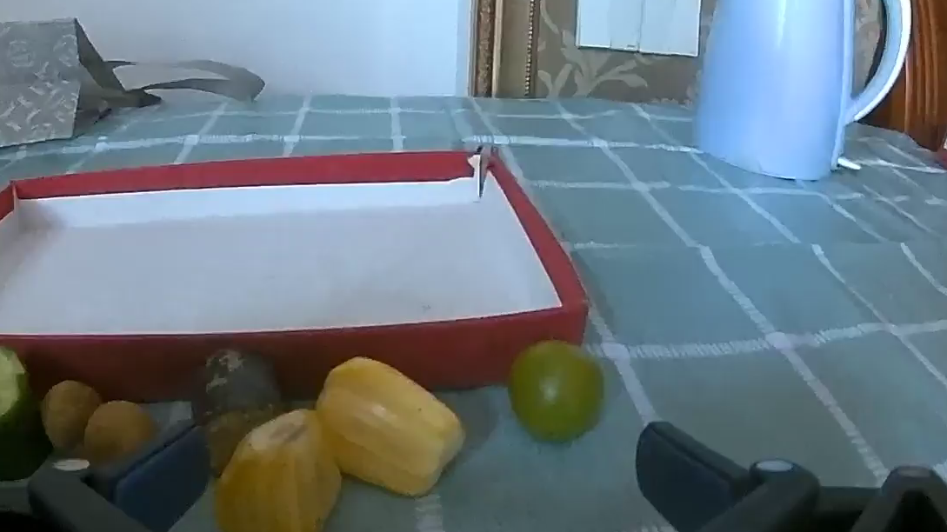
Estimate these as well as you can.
(1) In a horizontally flipped copy of this photo, which side would the green round fruit near (557,389) be on compared with the pale blue kettle, left or right?
Solution: Right.
(2) If the green round fruit near (557,389) were slid straight toward the pale blue kettle, would it move right or left across the image?
Solution: Right.
(3) Would an on-camera flash light the green round fruit near (557,389) more strongly than the pale blue kettle?
Solution: Yes.
(4) Sliding a ruler held flat across the picture from its bottom edge upward, which of the green round fruit near (557,389) or the pale blue kettle does the ruler reach first?
Solution: The green round fruit.
